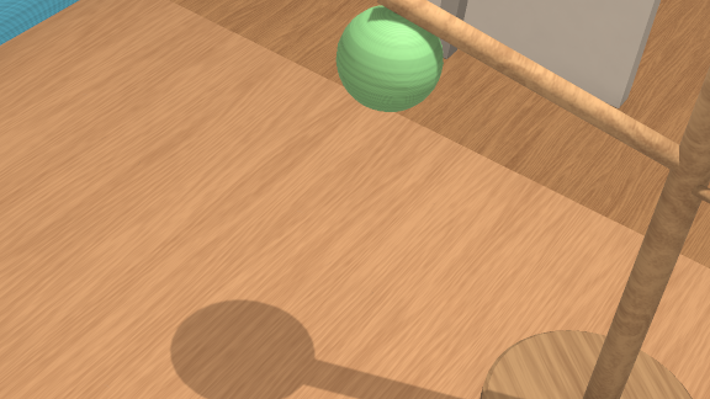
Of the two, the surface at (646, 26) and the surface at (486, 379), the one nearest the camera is the surface at (486, 379).
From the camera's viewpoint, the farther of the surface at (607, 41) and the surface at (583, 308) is the surface at (607, 41).
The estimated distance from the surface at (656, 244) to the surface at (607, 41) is 1.61 m.
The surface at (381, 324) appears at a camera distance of 0.83 m.
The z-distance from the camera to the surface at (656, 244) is 0.67 m.
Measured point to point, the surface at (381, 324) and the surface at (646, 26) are 1.48 m apart.
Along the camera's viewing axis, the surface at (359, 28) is 0.63 m out.
